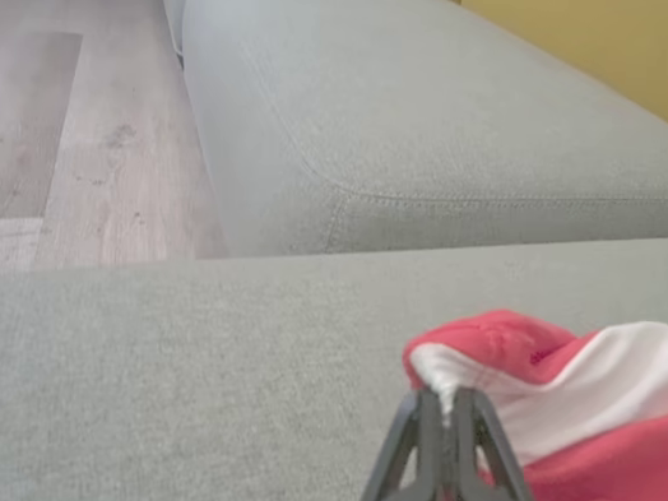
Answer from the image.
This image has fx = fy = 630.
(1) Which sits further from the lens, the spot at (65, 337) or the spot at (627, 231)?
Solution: The spot at (627, 231).
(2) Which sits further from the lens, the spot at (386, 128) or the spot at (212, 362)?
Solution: The spot at (386, 128).
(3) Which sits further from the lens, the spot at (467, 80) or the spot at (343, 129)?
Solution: The spot at (467, 80).
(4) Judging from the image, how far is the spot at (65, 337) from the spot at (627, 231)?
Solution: 52.1 centimeters.
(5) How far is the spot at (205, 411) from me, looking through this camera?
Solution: 23.2 centimeters.
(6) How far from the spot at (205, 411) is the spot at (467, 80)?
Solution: 61.7 centimeters.
